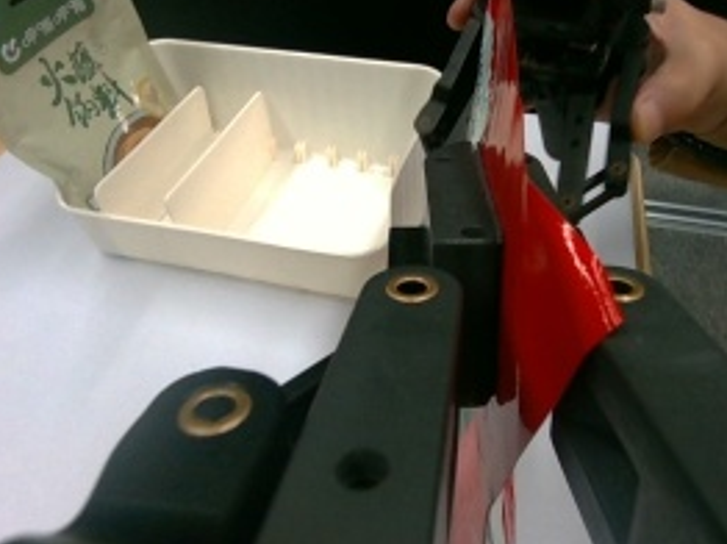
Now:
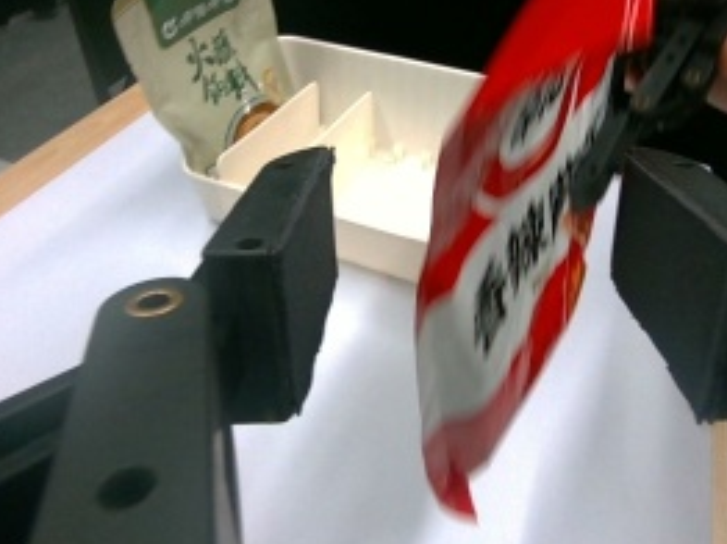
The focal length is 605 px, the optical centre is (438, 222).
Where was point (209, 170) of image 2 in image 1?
[89, 201]
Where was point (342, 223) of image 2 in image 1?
[242, 243]
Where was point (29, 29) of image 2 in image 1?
out of view
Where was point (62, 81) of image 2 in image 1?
out of view
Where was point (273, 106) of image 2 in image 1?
[155, 120]
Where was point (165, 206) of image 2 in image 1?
[51, 244]
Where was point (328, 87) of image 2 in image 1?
[216, 90]
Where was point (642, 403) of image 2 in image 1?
hidden
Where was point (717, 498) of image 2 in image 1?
hidden
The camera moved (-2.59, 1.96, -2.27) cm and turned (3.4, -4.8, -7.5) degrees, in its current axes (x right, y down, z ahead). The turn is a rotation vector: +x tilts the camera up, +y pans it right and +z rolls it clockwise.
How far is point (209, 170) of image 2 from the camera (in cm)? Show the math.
Match in image 1: (89, 201)
Lens distortion: small
With the camera's turn undone = (89, 201) rotated by (-3.4, 4.8, 7.5) degrees = (157, 197)
Shift in x = 157 − 209 = -52 px
Pixels from centre = 157 − 438 = -281 px
Depth = (focal length × move right − pixels from centre × move ahead) ÷ shift = (605 × (-2.59) − (-281) × (-2.27)) ÷ (-52) = (-1566.95 − 637.87) ÷ (-52) = -2204.82 ÷ (-52) = 42.4 cm
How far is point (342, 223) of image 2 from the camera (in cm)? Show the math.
Match in image 1: (242, 243)
Lens distortion: small
With the camera's turn undone = (242, 243) rotated by (-3.4, 4.8, 7.5) degrees = (293, 256)
Shift in x = 293 − 342 = -49 px
Pixels from centre = 293 − 438 = -145 px
Depth = (focal length × move right − pixels from centre × move ahead) ÷ shift = (605 × (-2.59) − (-145) × (-2.27)) ÷ (-49) = (-1566.95 − 329.15) ÷ (-49) = -1896.1 ÷ (-49) = 38.7 cm
